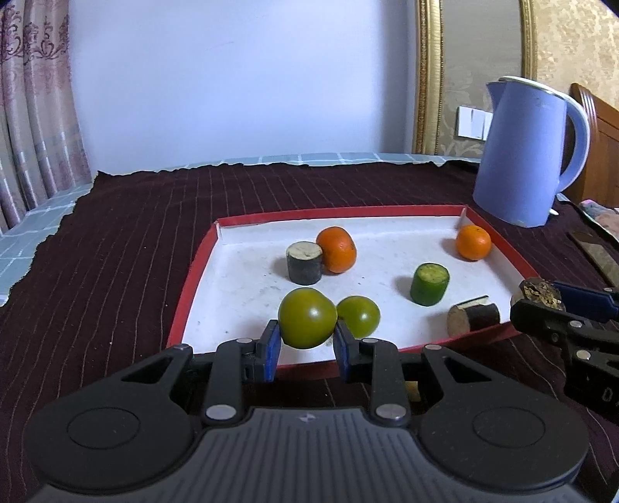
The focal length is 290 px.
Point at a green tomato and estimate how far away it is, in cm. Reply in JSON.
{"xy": [306, 315], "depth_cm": 13.8}
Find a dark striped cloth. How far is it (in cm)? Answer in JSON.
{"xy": [93, 306], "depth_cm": 24.0}
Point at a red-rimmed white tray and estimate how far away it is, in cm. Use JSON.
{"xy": [237, 281], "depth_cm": 27.3}
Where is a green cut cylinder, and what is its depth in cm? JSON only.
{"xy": [430, 280], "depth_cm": 22.8}
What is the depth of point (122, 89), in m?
0.730
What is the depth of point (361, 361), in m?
0.097
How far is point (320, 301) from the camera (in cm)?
14.3
